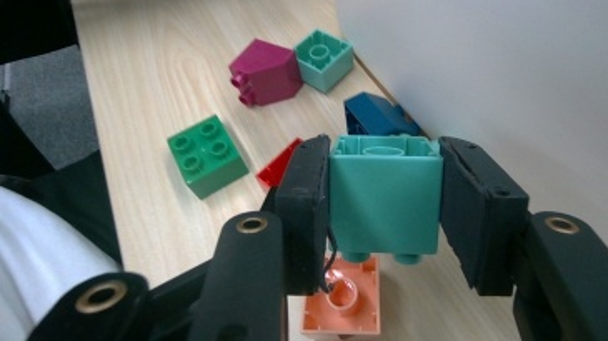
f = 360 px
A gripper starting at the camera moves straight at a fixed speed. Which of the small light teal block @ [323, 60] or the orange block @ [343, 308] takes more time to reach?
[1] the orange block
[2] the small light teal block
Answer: [2] the small light teal block
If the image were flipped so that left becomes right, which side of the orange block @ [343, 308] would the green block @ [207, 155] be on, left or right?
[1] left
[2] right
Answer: [2] right
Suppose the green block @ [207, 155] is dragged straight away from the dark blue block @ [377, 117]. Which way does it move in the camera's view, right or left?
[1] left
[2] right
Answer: [1] left
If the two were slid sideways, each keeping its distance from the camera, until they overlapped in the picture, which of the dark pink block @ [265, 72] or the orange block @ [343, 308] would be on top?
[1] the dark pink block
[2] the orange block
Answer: [2] the orange block
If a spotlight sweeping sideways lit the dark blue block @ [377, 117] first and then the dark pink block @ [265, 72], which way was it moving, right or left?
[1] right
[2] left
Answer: [2] left
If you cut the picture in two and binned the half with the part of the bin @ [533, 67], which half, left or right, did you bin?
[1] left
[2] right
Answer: [2] right
